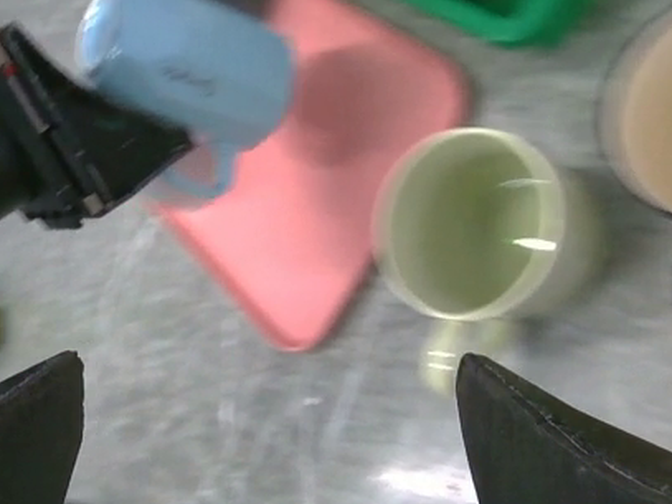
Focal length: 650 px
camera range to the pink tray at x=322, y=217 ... 45.7 cm
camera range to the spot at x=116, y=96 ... 34.4 cm
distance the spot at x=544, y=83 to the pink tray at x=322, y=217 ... 16.5 cm
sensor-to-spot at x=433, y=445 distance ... 39.3 cm
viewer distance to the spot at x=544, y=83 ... 37.4 cm
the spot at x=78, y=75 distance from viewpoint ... 67.1 cm
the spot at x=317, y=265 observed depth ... 45.6 cm
